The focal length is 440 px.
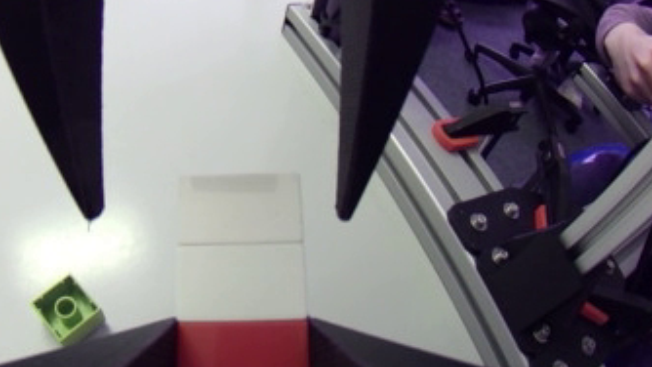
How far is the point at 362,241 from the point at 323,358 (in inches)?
9.30

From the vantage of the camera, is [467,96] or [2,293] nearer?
[2,293]

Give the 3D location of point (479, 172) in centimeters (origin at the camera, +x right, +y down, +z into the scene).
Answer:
(12.6, -1.0, 35.0)

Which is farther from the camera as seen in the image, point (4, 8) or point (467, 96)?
point (467, 96)

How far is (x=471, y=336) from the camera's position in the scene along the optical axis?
29.5cm

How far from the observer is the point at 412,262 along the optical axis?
32.3 centimetres

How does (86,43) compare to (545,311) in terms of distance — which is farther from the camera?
(545,311)

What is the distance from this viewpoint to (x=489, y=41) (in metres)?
2.200

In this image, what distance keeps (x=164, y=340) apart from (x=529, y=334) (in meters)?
0.250

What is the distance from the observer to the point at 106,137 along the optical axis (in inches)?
12.43

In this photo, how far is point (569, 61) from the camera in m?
1.936

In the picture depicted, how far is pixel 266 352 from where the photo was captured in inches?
4.02

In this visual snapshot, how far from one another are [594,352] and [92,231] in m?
0.364

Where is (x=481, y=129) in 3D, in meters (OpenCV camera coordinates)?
(0.134, -0.046, 0.362)

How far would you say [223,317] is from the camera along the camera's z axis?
0.340 ft

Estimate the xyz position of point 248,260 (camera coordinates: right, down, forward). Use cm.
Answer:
(-1.9, 1.9, 11.0)

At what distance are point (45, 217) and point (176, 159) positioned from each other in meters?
0.108

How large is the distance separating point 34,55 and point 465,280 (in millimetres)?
284

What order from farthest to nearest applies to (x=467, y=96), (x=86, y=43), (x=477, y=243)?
(x=467, y=96) > (x=477, y=243) > (x=86, y=43)

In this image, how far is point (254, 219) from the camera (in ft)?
0.374

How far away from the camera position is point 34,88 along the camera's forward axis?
9.3 centimetres

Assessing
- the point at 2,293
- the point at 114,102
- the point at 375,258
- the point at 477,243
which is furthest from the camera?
the point at 114,102

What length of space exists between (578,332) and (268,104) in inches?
12.35
